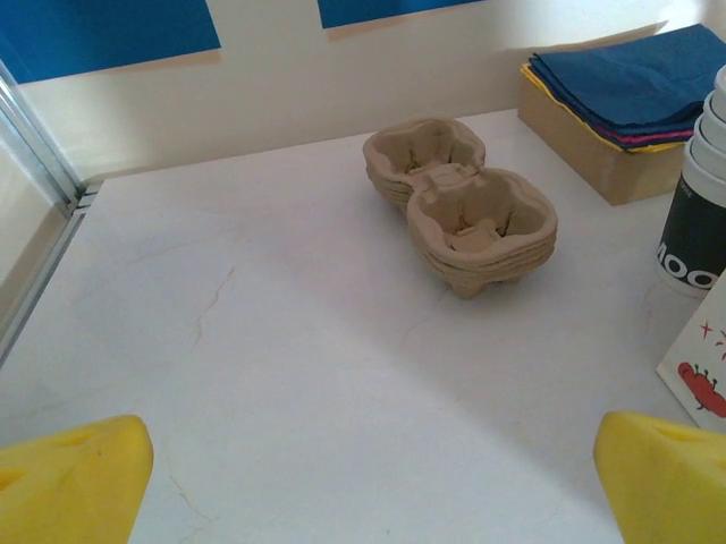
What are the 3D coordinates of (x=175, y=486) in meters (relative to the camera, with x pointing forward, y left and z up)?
(0.300, 0.128, -0.146)

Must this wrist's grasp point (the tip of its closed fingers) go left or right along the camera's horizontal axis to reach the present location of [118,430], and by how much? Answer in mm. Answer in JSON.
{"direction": "left", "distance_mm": 49}

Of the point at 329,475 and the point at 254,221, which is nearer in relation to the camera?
the point at 329,475

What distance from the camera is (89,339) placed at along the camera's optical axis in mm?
404

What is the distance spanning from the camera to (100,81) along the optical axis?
54.1 centimetres

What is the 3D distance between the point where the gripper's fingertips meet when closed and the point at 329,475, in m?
0.223

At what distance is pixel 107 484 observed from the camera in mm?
81

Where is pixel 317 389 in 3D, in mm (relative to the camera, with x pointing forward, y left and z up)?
(338, 35, -89)

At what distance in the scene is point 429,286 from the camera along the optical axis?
0.394m

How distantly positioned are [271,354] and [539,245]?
0.739 ft

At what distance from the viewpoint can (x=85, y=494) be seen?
0.075m

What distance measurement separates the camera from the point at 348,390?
1.095 ft

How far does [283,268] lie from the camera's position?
0.436m

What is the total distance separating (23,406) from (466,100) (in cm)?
59.8

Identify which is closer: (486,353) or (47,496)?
(47,496)

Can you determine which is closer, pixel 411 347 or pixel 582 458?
pixel 582 458

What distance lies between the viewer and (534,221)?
34.9 cm

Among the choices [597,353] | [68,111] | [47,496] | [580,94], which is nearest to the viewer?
[47,496]

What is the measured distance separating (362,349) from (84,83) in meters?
0.486

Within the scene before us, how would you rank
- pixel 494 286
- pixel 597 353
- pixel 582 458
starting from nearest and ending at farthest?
pixel 582 458 < pixel 597 353 < pixel 494 286

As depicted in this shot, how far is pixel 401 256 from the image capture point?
42.5 cm

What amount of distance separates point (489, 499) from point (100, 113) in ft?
2.020

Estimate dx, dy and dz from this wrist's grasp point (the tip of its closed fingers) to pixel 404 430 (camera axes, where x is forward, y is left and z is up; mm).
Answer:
(213, -26, -74)

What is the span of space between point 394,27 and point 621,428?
556 millimetres

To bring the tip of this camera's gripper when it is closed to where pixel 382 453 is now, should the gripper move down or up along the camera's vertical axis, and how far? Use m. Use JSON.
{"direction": "down", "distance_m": 0.087}

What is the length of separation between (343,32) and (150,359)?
0.426 m

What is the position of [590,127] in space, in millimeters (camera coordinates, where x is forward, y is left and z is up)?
(425, -218, 138)
